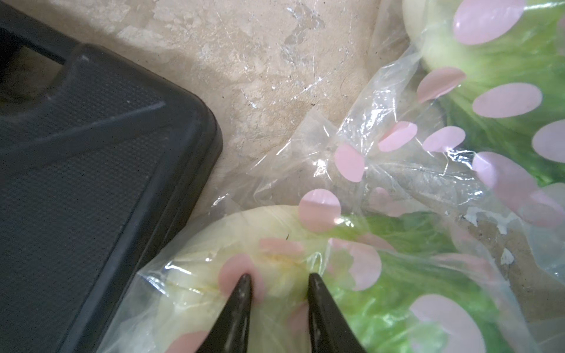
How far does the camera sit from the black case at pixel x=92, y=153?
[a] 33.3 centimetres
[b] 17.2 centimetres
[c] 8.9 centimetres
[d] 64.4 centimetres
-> [c]
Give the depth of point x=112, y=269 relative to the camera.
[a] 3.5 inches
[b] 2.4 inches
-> [a]
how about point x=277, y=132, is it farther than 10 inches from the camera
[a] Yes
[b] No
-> [b]
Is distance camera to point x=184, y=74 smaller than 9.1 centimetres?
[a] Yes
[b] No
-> [b]
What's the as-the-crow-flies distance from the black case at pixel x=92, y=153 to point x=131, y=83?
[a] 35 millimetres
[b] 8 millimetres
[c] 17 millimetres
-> [a]
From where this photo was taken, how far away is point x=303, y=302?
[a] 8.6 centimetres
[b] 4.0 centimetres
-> [a]
